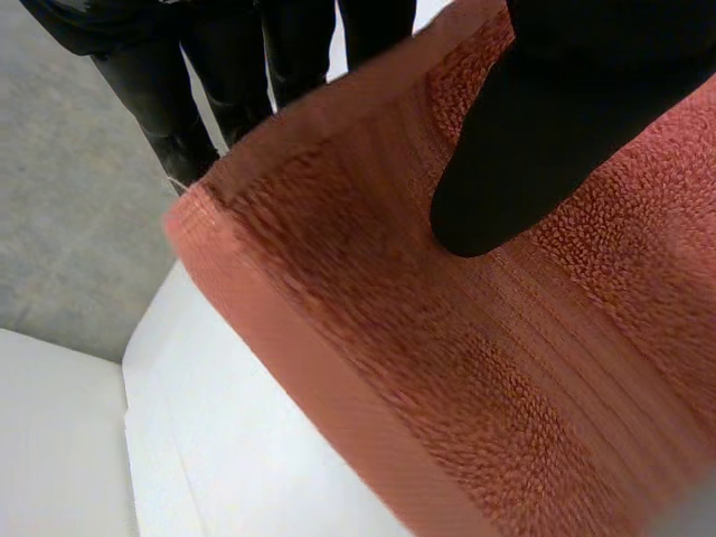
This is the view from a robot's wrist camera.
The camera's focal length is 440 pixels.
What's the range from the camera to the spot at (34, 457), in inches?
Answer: Maybe 16 inches.
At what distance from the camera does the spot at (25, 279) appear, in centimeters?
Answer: 58 centimeters from the camera.
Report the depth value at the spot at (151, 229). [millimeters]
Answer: Maybe 642 millimeters.
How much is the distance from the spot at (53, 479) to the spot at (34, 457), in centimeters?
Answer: Just about 3 centimeters.
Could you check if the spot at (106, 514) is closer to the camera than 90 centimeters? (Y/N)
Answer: Y
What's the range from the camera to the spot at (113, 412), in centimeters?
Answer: I'd estimate 52 centimeters.
